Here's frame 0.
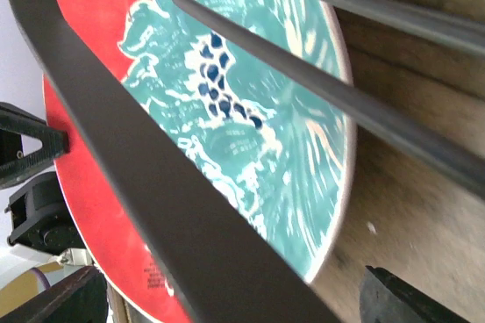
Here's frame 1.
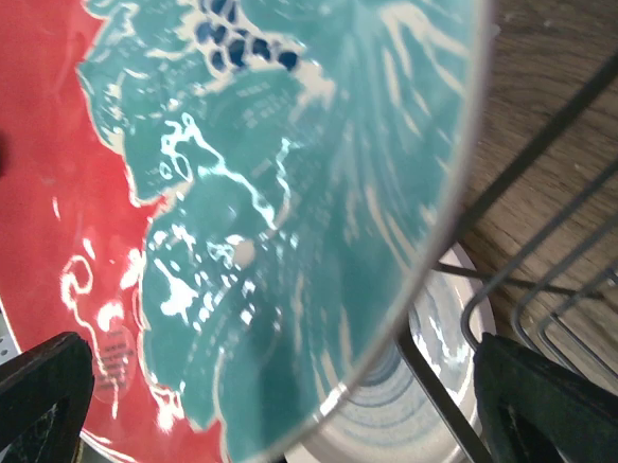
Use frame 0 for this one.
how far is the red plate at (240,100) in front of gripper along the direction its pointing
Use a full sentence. Ignoring sideways offset, the red plate at (240,100) is ahead of the fingertips along the tool axis by 74 mm.
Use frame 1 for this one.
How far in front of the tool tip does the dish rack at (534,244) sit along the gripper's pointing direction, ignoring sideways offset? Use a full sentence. The remaining forward travel before the fingers are even with the dish rack at (534,244) is 118 mm.
